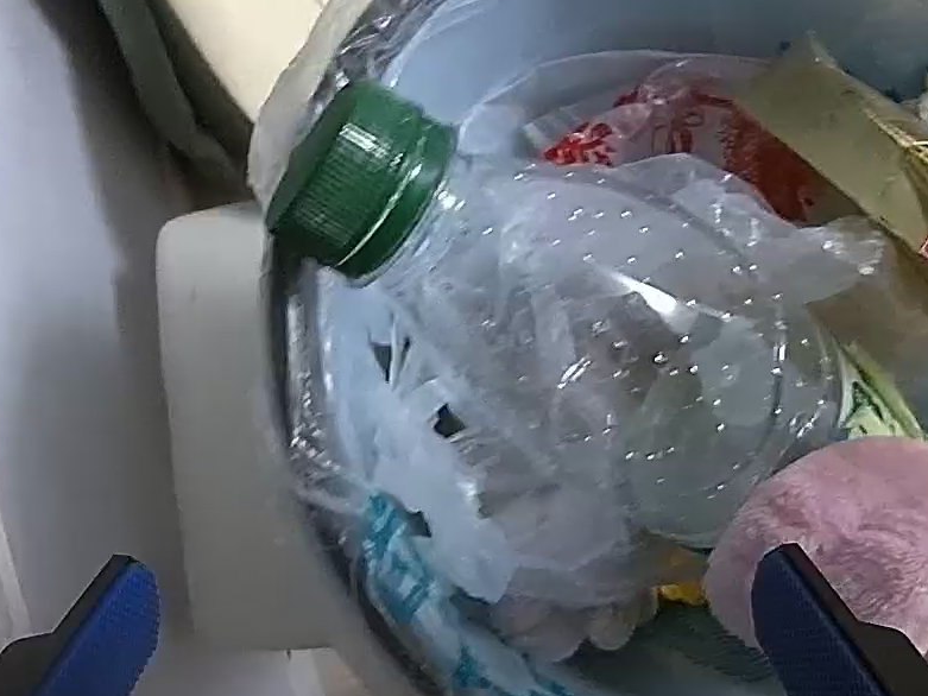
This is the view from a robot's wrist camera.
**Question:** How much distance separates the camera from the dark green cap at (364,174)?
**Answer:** 10.6 cm, roughly.

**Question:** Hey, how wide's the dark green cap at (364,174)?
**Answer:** Best guess: 2.2 cm.

